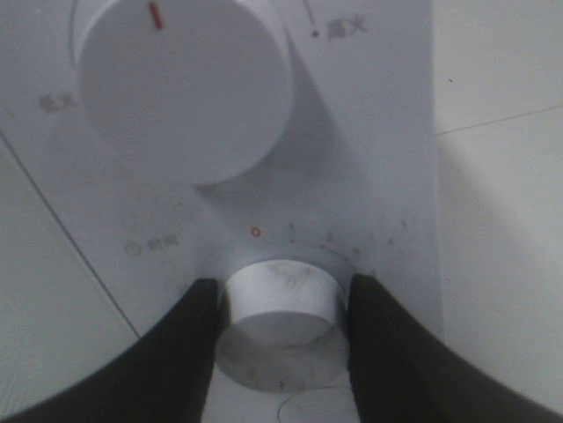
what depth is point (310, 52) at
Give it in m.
0.088 m, roughly.
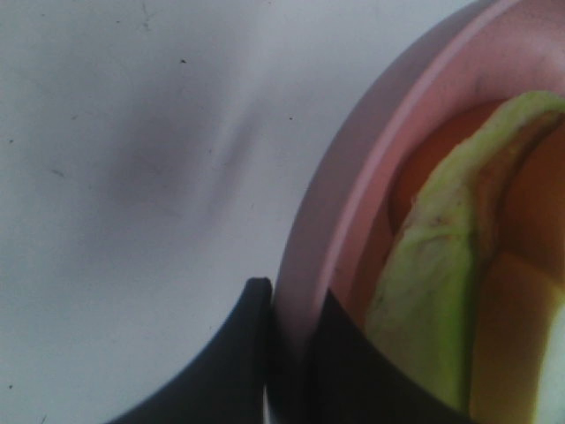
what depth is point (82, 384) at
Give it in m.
0.219 m, roughly.
